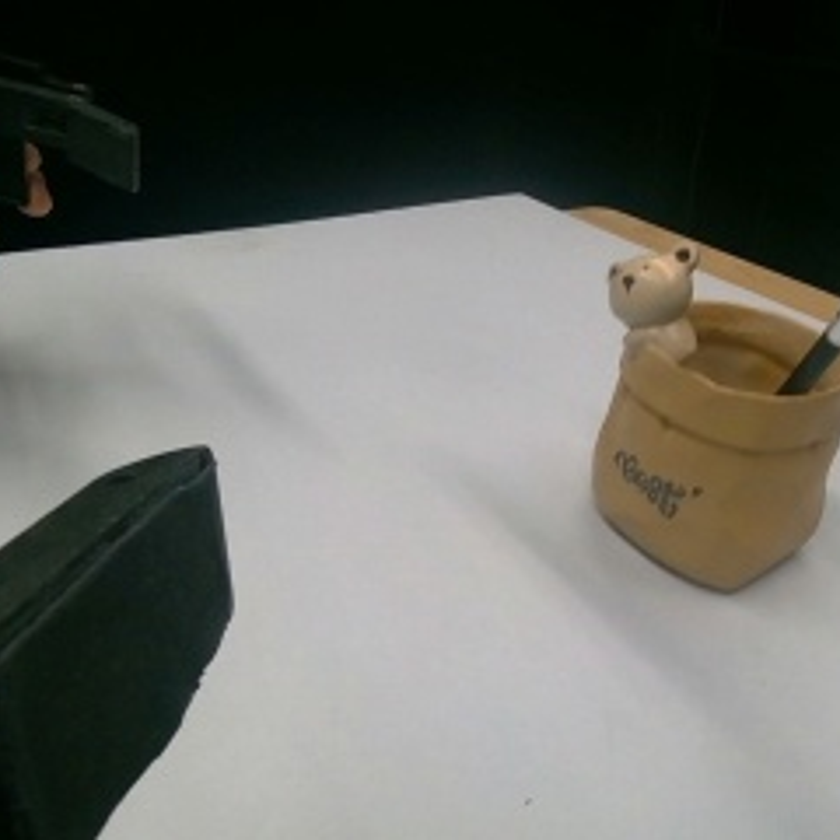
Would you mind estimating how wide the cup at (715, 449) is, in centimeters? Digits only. 7.4
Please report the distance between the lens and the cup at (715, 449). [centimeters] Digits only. 23.5
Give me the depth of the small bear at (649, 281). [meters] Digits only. 0.242
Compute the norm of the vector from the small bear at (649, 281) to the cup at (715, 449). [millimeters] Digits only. 57
